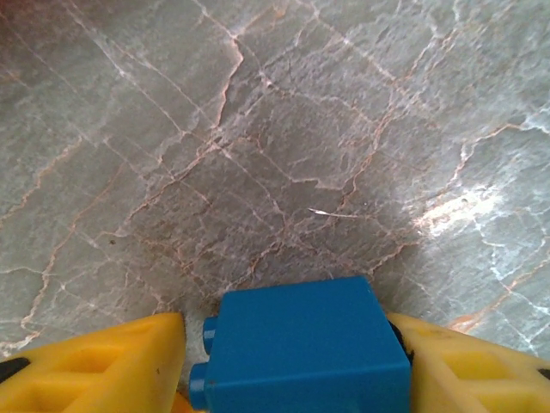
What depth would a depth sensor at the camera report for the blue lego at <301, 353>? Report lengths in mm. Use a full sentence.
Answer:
The range from the camera to the blue lego at <301, 353> is 66 mm.
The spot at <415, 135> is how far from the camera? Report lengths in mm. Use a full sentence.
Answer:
As far as I can tell, the spot at <415, 135> is 79 mm from the camera.
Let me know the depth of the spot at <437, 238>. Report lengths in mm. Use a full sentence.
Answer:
The picture puts the spot at <437, 238> at a depth of 87 mm.
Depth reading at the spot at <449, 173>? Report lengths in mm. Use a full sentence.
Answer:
The spot at <449, 173> sits 82 mm from the camera.
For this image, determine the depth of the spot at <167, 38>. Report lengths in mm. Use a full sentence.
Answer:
From where the picture was taken, the spot at <167, 38> is about 72 mm away.
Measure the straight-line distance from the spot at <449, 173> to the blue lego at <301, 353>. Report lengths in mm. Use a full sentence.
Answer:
The segment joining the spot at <449, 173> and the blue lego at <301, 353> has a length of 55 mm.
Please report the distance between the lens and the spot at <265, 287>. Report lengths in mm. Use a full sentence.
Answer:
The z-distance from the camera to the spot at <265, 287> is 90 mm.
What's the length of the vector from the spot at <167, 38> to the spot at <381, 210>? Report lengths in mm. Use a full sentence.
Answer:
distance from the spot at <167, 38> to the spot at <381, 210> is roughly 64 mm
